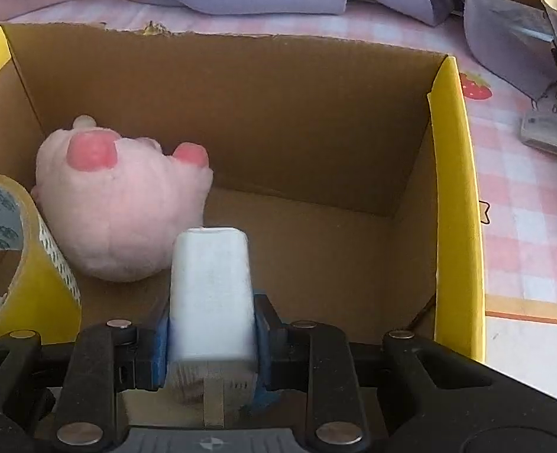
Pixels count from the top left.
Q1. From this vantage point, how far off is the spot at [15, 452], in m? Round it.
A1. 0.05 m

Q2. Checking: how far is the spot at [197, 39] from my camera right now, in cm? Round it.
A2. 19 cm

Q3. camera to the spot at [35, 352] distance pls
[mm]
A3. 78 mm

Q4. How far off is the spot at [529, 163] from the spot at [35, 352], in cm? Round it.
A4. 35 cm

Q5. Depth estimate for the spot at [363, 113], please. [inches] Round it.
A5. 8 in

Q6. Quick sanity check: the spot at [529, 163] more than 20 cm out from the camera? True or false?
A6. True

